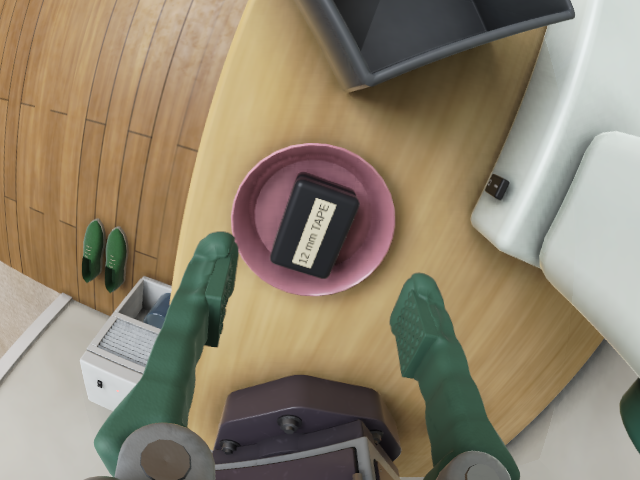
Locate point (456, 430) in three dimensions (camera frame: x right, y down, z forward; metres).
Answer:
(0.035, 0.049, 0.069)

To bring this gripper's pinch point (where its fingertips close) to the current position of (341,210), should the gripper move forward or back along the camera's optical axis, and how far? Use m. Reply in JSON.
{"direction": "forward", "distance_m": 0.079}

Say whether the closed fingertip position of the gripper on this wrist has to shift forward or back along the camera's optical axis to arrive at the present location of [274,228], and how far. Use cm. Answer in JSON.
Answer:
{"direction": "forward", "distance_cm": 11.7}

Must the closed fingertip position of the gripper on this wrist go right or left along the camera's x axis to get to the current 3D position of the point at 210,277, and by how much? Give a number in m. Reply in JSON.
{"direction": "left", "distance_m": 0.035}

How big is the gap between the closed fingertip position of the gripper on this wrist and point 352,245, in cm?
12.8

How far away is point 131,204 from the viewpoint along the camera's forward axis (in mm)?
1041

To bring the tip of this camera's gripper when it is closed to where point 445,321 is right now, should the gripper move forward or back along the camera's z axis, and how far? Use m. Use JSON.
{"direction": "back", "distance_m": 0.022}

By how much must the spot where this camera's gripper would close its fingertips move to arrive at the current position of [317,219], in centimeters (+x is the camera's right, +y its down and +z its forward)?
(-0.1, -3.3, 8.1)

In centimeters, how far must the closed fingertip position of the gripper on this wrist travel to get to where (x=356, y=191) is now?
12.3

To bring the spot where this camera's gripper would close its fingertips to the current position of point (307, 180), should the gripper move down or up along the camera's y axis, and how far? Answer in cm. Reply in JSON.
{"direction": "up", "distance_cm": 5.8}

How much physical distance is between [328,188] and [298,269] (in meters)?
0.062

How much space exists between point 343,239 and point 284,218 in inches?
1.69

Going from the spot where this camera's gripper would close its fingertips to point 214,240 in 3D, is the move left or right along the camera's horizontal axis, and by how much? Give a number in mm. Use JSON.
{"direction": "left", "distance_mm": 39}

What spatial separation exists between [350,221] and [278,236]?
0.165 ft

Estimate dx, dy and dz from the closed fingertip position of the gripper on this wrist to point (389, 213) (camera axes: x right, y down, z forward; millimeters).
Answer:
(51, -38, 97)

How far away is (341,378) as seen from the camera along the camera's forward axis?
0.329m

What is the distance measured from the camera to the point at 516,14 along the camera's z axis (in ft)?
0.475

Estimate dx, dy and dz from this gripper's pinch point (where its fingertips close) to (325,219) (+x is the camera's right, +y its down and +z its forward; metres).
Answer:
(0.004, -0.033, 0.081)

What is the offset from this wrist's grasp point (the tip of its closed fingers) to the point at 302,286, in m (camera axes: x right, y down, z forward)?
(-0.014, 0.018, 0.124)

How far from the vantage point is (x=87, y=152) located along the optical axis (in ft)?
3.119
